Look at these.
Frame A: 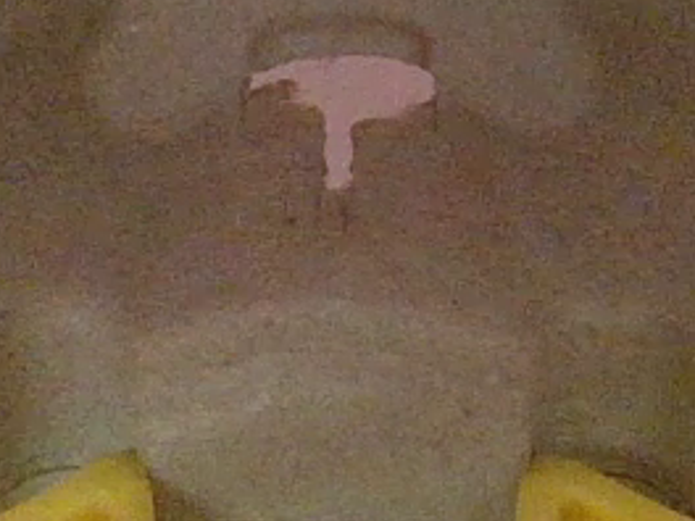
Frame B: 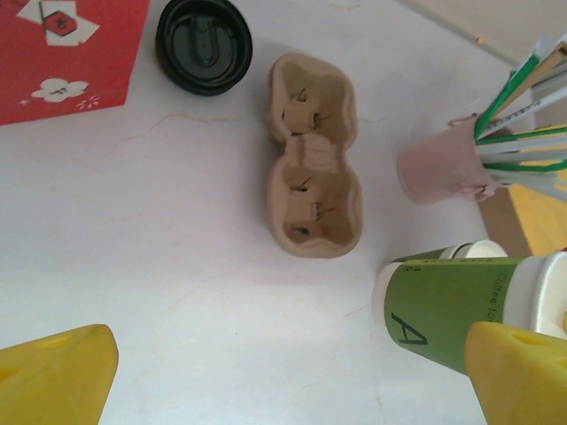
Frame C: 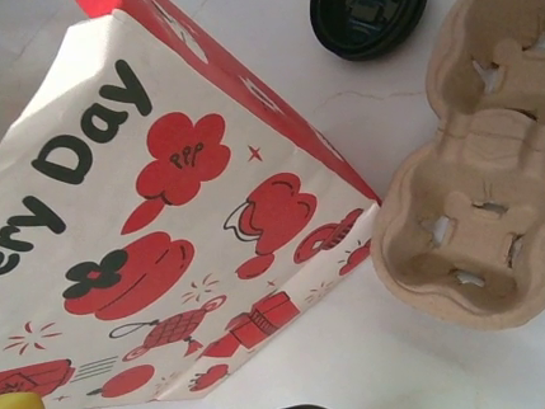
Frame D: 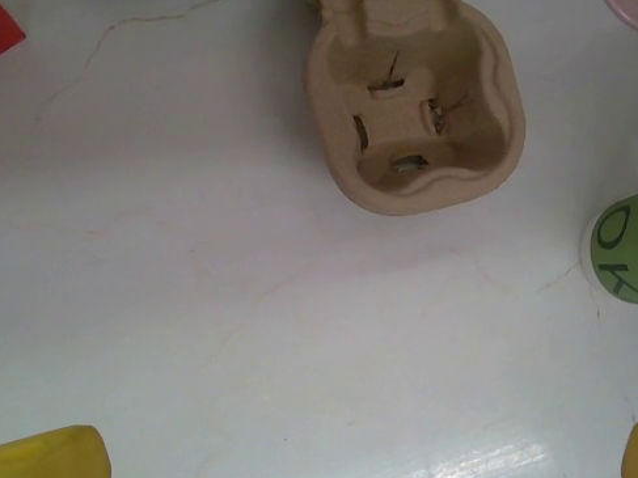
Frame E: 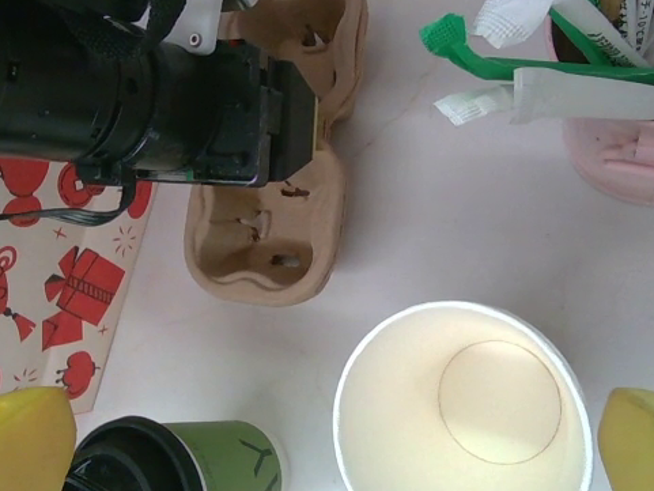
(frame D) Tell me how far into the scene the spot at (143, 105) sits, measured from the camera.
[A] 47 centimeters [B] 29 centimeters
[B] 29 centimeters
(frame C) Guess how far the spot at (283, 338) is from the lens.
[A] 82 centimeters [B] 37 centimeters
[B] 37 centimeters
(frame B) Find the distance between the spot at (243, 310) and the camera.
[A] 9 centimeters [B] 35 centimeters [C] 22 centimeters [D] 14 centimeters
[B] 35 centimeters
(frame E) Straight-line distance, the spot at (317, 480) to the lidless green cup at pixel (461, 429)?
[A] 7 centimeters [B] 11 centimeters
[B] 11 centimeters
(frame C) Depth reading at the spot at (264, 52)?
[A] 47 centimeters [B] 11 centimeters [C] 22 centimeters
[A] 47 centimeters
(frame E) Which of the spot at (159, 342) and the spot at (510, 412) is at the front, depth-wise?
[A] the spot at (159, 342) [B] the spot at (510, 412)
[B] the spot at (510, 412)
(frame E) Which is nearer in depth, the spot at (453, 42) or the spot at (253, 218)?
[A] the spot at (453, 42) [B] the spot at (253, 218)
[A] the spot at (453, 42)
